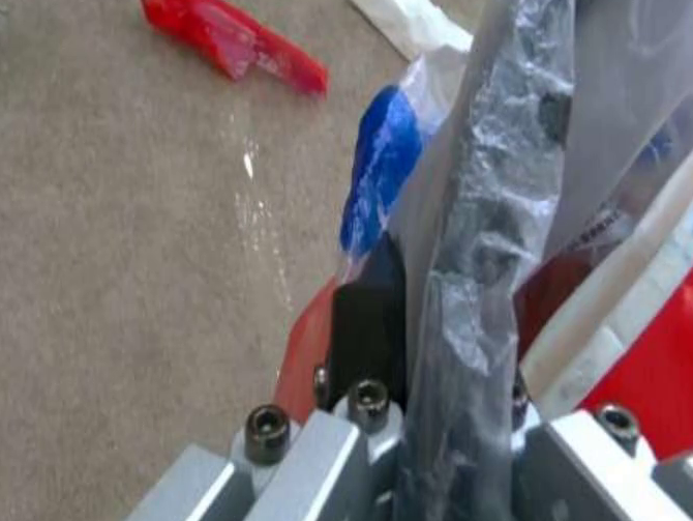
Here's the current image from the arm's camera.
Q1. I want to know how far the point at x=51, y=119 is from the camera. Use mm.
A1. 493 mm

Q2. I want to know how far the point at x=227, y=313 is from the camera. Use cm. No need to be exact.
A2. 50 cm

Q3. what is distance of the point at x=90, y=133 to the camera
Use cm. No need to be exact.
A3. 51 cm

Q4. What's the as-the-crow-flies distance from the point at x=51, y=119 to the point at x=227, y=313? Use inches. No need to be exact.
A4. 9 in

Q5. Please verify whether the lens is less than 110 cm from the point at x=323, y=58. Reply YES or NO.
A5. YES

